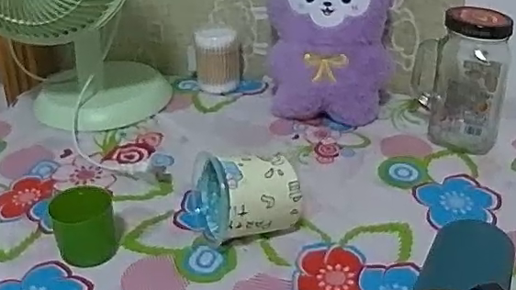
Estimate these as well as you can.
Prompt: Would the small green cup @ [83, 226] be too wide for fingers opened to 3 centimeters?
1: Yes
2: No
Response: 1: Yes

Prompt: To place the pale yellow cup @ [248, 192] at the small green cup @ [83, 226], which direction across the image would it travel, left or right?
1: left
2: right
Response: 1: left

